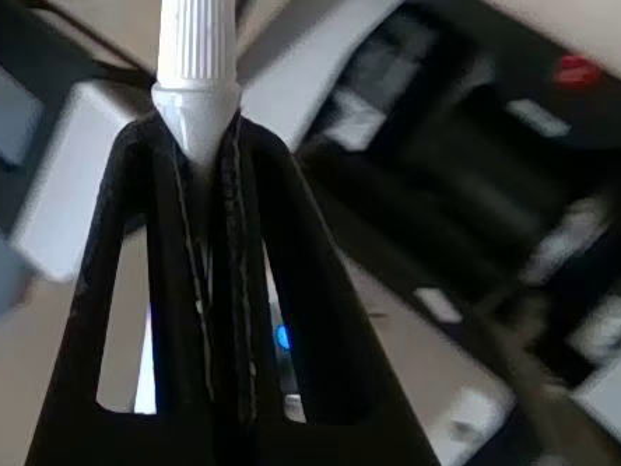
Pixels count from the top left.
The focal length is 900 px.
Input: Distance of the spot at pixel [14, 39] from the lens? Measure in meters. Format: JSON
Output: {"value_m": 0.534}
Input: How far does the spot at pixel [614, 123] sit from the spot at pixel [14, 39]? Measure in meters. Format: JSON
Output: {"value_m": 0.493}
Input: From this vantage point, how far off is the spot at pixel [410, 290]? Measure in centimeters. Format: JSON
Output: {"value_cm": 49.8}
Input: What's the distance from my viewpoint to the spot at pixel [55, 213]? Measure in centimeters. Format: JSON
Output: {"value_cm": 55.0}
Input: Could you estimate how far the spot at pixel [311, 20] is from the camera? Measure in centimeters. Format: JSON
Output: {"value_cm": 86.5}
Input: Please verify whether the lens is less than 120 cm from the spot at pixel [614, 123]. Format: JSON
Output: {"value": true}
